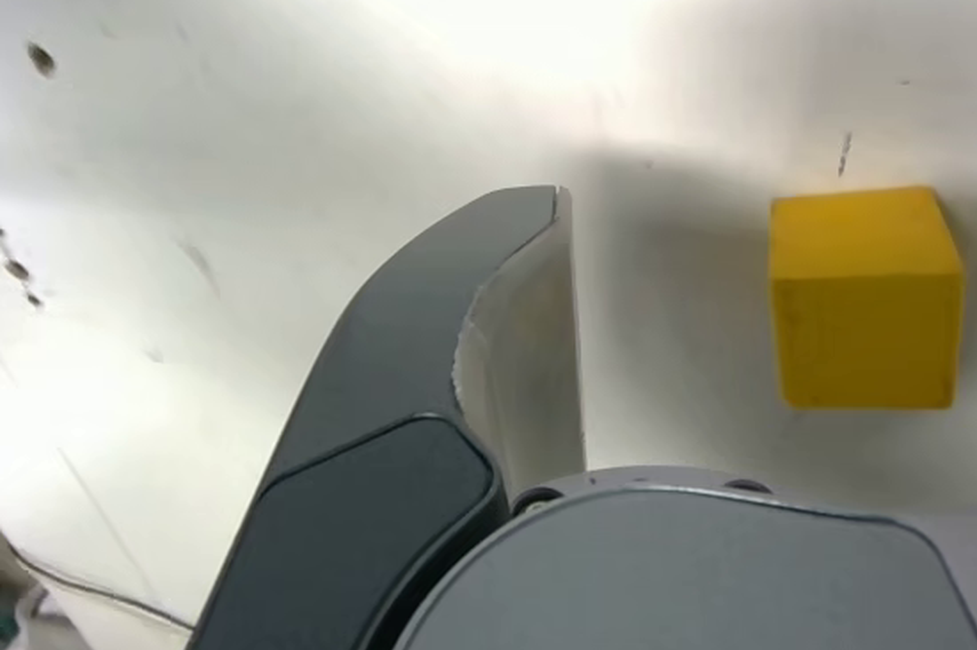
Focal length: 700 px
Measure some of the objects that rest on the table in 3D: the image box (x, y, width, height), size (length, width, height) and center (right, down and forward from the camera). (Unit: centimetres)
1. yellow cube: [769, 186, 196, 222], [3.9, 3.9, 4.2], [9.3, -0.9, 16.6] cm

